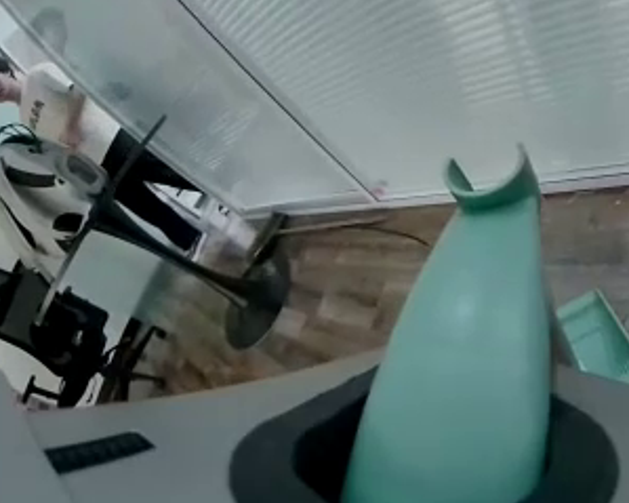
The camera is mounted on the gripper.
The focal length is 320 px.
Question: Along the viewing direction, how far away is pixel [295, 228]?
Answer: 1.53 metres

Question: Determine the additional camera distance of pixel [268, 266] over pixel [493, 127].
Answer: 0.94 metres

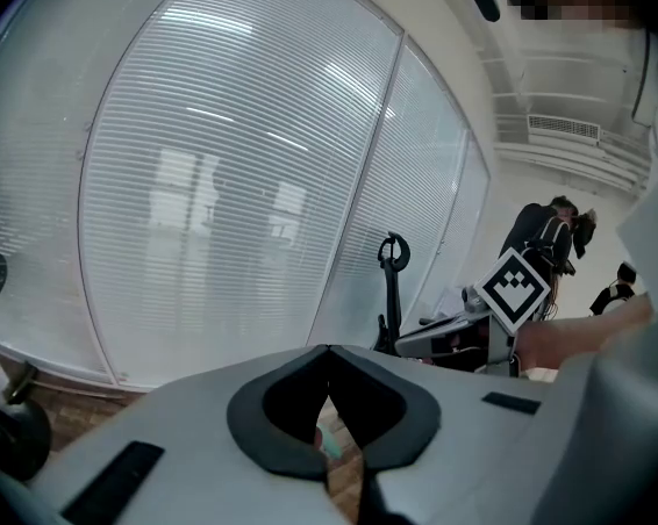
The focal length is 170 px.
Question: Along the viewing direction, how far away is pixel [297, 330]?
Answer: 0.95 metres

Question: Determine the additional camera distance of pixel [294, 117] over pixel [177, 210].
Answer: 0.08 metres

